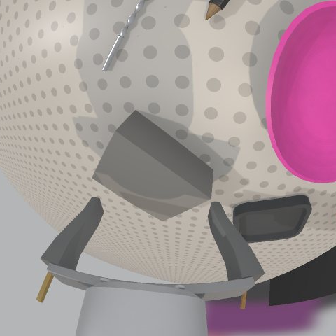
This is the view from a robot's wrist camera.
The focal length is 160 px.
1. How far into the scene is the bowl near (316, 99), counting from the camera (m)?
about 0.068 m
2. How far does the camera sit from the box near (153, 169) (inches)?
about 4.3 in
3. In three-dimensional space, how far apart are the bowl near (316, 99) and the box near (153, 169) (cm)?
about 12.3 cm
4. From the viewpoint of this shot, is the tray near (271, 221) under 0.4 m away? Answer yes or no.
yes
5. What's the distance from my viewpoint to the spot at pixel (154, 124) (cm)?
about 12.0 cm
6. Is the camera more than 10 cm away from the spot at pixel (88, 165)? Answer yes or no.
yes
